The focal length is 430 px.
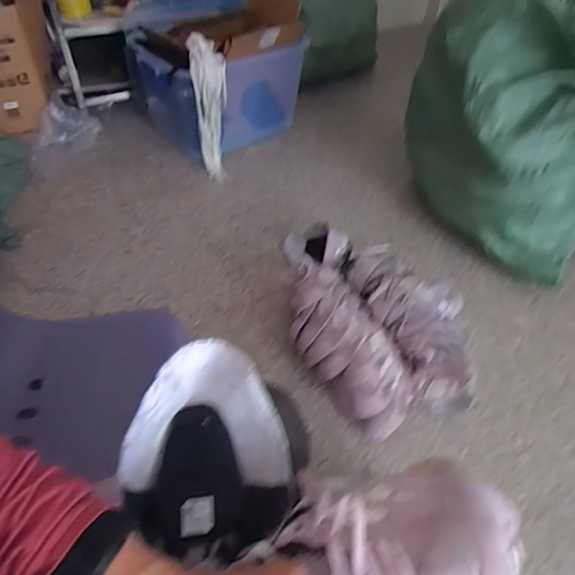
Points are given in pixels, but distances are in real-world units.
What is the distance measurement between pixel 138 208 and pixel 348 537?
1234 mm

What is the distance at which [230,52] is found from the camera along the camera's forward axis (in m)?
1.363

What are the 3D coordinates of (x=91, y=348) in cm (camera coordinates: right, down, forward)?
(-32.8, 9.8, 74.5)

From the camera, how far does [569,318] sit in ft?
3.962

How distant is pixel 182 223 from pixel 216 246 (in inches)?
5.72

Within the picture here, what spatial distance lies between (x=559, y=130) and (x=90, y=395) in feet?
3.880

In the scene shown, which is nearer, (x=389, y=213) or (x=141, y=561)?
(x=141, y=561)

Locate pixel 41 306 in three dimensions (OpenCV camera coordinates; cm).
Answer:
(-63.3, 4.4, 113.7)

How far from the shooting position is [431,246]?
1.343 metres

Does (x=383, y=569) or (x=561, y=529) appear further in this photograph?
(x=561, y=529)

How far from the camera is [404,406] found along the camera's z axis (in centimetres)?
96.7

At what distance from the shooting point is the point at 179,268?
49.41 inches

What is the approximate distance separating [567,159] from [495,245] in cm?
28.9

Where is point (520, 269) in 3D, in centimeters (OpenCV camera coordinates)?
(68.2, -5.7, 125.4)

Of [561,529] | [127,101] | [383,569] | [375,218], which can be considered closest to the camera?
[383,569]

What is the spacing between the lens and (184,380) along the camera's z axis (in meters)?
0.486

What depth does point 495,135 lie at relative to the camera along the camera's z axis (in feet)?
3.440

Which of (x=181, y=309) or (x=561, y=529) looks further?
(x=181, y=309)

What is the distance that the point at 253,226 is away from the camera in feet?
4.557

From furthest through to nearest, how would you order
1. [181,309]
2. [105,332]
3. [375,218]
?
[375,218] → [181,309] → [105,332]

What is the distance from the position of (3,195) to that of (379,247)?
1.218 m

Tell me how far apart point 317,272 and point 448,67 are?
701 millimetres

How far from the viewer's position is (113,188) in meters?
1.455
